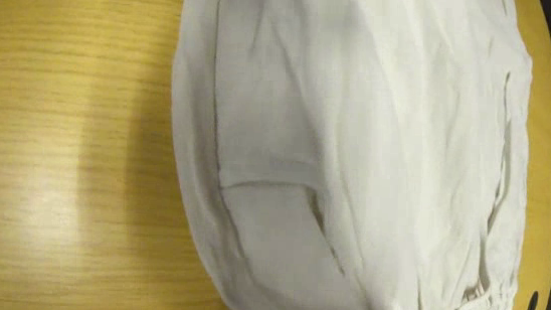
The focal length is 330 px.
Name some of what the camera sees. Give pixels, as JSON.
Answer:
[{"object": "yellow wood-grain worktop", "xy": [39, 172]}]

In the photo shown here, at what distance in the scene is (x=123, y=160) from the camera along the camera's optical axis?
10.7cm

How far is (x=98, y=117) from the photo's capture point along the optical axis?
102 mm

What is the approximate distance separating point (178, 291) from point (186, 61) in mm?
97

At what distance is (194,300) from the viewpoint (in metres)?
0.114

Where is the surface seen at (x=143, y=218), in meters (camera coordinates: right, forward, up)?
(-0.049, 0.108, -0.024)

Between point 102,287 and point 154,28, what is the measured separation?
0.357ft

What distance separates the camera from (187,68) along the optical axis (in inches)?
4.49

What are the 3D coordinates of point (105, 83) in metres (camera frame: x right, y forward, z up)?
(-0.063, 0.104, 0.032)

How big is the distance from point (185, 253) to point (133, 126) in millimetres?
56

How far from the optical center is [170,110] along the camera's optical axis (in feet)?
0.381

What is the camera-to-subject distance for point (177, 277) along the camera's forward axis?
0.112m

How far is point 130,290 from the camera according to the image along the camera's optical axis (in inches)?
4.02

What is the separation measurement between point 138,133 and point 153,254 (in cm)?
4.9

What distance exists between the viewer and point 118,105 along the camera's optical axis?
10.6cm
